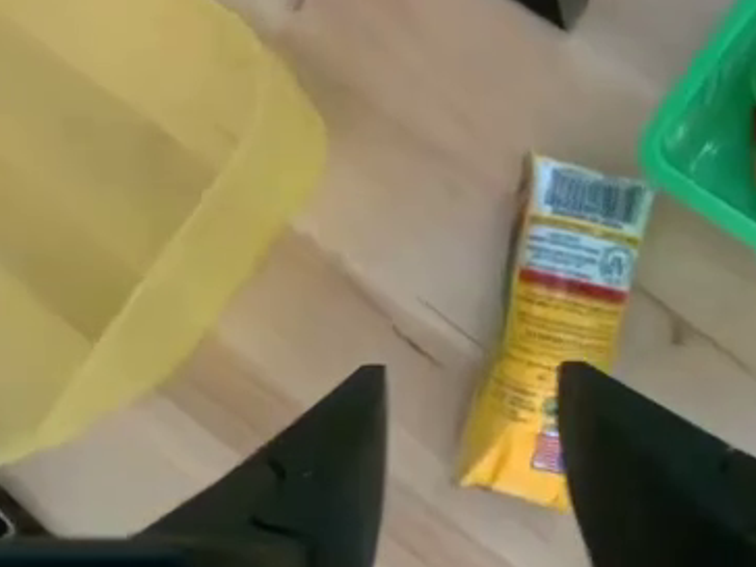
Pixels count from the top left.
the yellow packet at (580, 225) lateral offset relative to the gripper (centimeters; use signs: + is right): 3
the yellow bin at (44, 131) horizontal side vs hand: left
Image vertical correction to aim the jaws at the yellow bin at (44, 131): up
